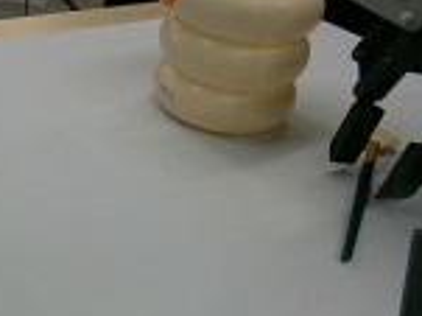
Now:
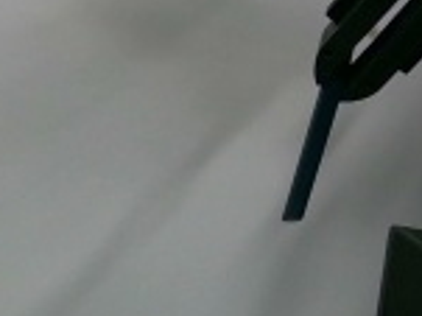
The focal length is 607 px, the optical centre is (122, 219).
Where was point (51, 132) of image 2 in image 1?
[258, 280]
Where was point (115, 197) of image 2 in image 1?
out of view
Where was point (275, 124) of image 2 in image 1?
out of view
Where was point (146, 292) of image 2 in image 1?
out of view
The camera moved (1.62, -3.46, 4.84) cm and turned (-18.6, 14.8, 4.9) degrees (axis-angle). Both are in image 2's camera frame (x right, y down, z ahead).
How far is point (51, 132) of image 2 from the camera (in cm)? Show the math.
Same point in image 1: (258, 280)
Lens distortion: small
With the camera's turn undone = (258, 280) rotated by (18.6, -14.8, -4.9) degrees = (95, 75)
Parallax in y = 75 - 132 = -57 px
Pixels from centre = 75 - 219 = -144 px
Depth = (focal length * move down - pixels from centre * move ahead) / parallax = (607 * (-3.46) - (-144) * 4.84) / (-57) = (-2100.22 - (-696.96)) / (-57) = -1403.26 / (-57) = 24.6 cm
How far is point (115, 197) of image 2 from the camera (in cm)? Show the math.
Same point in image 1: out of view, so can't triangulate
Estimated depth ≈ 23.7 cm
